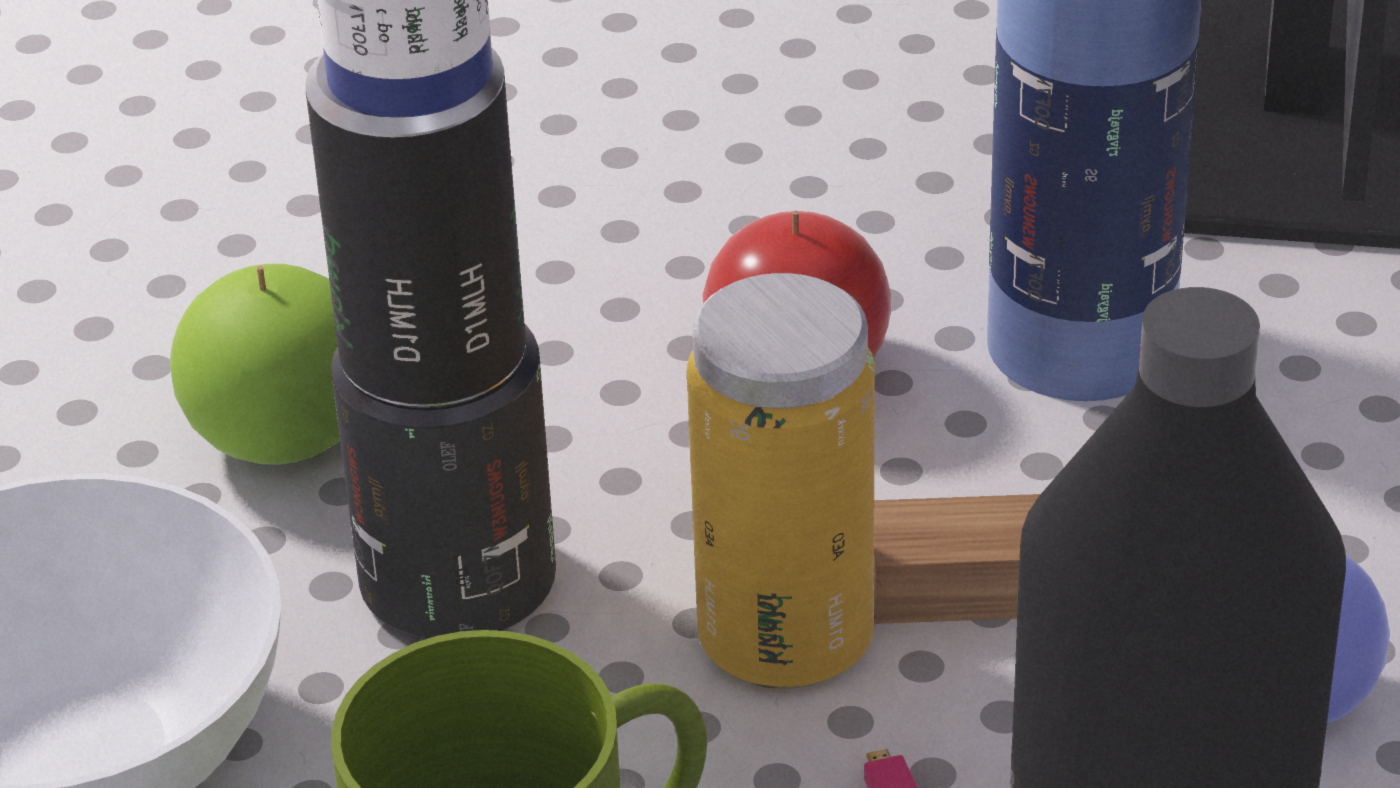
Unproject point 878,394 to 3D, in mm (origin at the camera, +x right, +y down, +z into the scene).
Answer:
(71, 0, 1329)

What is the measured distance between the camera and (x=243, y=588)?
1.186 m

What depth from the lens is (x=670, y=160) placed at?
4.785 ft

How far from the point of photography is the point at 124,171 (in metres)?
1.465

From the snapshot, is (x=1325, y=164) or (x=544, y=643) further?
(x=1325, y=164)

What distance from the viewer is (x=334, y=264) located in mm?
1132

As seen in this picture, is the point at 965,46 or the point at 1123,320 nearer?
the point at 1123,320

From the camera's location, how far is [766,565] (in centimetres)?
115.7

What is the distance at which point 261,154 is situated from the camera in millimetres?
1472

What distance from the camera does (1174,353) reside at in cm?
84.7

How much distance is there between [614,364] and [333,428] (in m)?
0.129

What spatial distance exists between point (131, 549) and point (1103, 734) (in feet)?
1.468

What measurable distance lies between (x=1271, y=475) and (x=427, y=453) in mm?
381

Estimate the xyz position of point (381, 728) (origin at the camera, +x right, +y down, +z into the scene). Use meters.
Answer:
(-0.104, 0.109, 1.087)

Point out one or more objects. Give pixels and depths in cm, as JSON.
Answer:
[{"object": "block", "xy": [948, 558], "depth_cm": 120.9}, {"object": "can", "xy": [420, 244], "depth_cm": 110.7}]

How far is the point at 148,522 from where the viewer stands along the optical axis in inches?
47.54

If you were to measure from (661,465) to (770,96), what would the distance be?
0.846 feet
